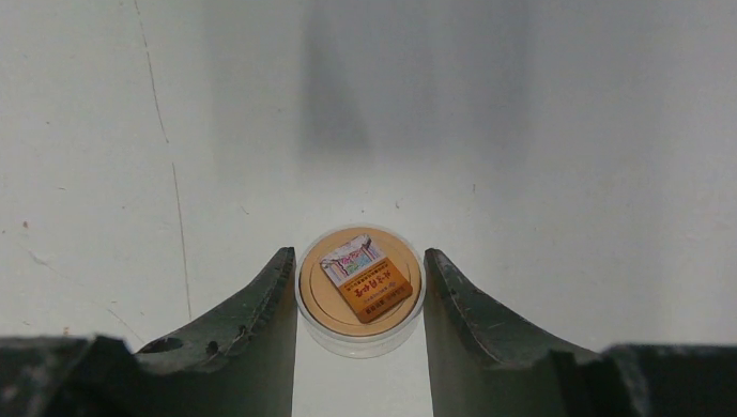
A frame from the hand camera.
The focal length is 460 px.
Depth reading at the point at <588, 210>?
about 179 mm
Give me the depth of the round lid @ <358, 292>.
about 129 mm
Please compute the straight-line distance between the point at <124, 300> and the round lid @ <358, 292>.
about 120 mm
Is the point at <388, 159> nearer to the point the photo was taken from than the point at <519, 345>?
no
